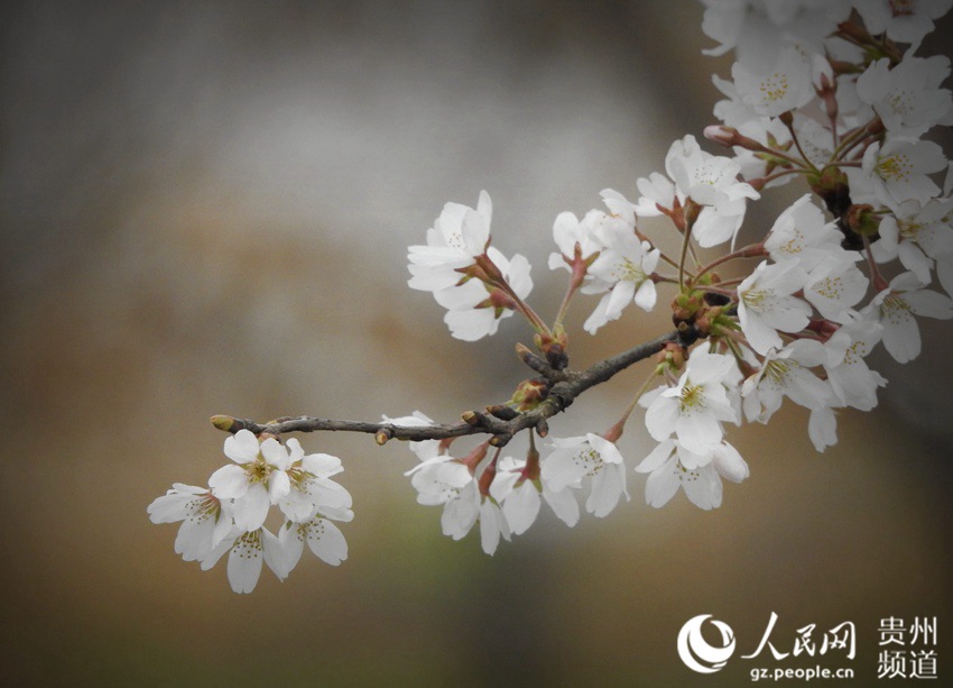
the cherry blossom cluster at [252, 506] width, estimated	5.7 cm
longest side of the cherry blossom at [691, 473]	3.4 cm
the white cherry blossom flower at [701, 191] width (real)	3.2 cm
